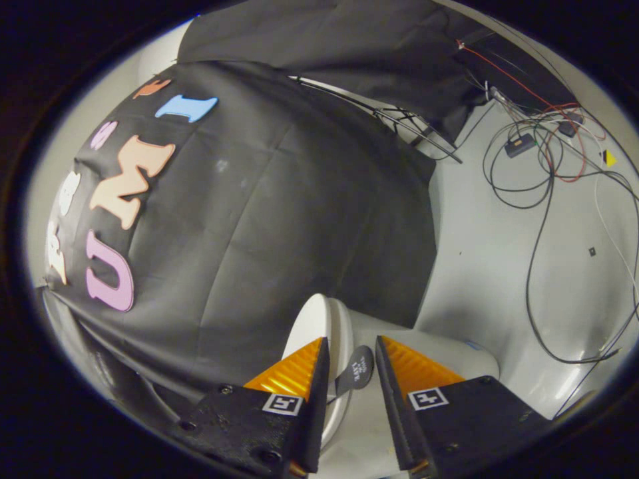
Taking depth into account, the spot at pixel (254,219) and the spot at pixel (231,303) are 0.274 metres apart.
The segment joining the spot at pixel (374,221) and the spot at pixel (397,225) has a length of 0.079 metres.
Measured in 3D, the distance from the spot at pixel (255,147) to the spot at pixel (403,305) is 0.732 metres.
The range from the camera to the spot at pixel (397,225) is 0.638 metres.
